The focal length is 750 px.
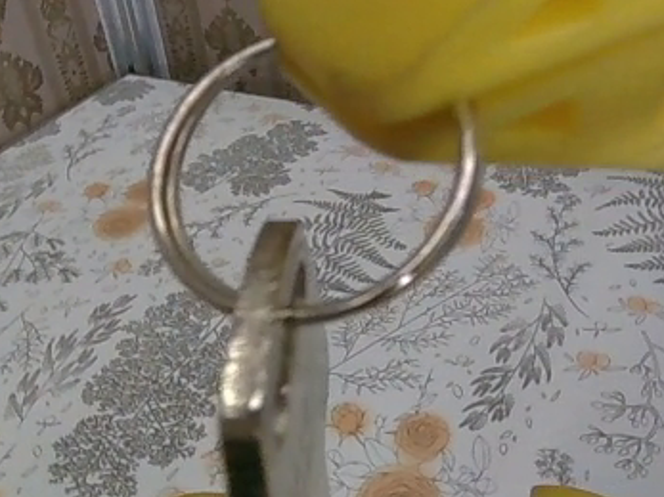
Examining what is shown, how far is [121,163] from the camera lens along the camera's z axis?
61.6cm

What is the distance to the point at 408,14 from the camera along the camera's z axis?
4.3 centimetres

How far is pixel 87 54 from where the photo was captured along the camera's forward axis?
76.1 centimetres

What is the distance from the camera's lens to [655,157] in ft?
0.215

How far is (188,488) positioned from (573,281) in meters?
0.255

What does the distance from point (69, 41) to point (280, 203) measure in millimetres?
337

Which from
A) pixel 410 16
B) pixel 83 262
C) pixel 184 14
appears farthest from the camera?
pixel 184 14

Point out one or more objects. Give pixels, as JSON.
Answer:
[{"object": "thin metal ring", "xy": [167, 159]}, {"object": "key", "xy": [274, 446]}]

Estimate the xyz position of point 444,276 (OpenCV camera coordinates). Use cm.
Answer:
(7.1, 1.7, 46.7)

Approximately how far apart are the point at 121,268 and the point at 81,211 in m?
0.088

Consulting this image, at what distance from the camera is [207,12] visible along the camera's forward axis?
0.744m

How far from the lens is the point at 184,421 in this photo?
390mm

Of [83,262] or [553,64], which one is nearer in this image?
[553,64]

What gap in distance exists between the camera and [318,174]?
578 mm

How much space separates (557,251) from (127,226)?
301mm

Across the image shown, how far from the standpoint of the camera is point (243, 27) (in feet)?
2.409

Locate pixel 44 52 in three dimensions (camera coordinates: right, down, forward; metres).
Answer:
(-0.271, -0.186, 0.715)

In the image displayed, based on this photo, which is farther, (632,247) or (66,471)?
(632,247)
